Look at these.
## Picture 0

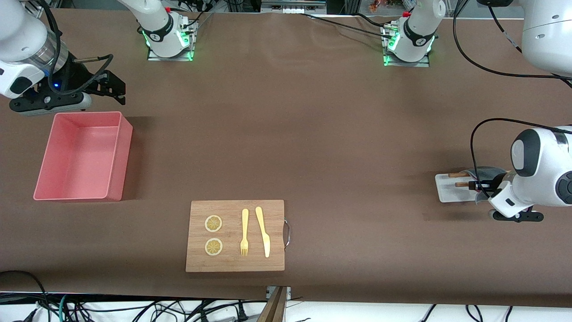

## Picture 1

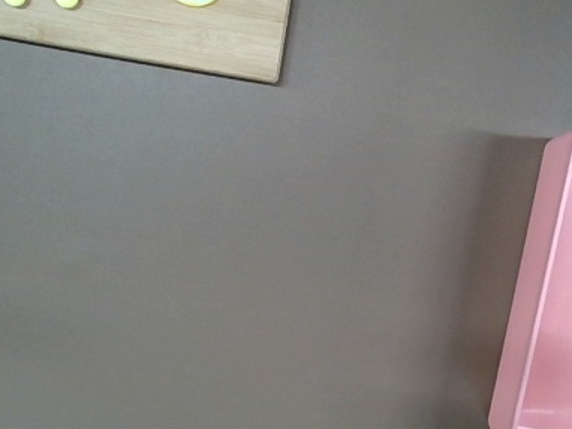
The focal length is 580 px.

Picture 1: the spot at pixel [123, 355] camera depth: 23.8 in
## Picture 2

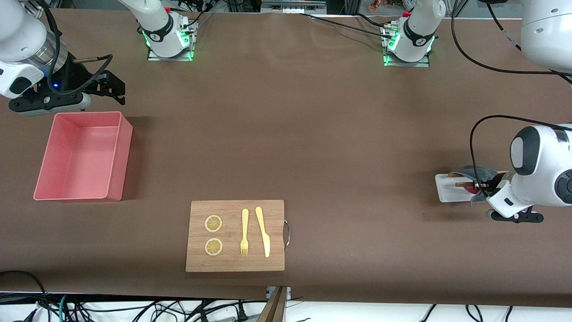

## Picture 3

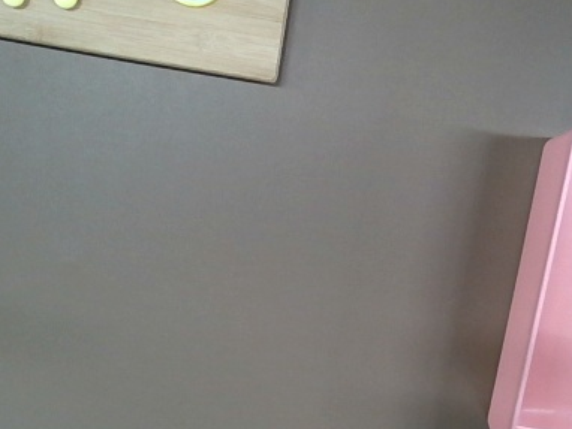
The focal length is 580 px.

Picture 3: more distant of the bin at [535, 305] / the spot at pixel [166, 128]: the spot at pixel [166, 128]
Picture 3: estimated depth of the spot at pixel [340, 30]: 21.9 in
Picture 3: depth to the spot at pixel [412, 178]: 22.1 in
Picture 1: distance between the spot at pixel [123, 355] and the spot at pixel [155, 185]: 7.0 in
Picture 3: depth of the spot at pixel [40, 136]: 23.4 in
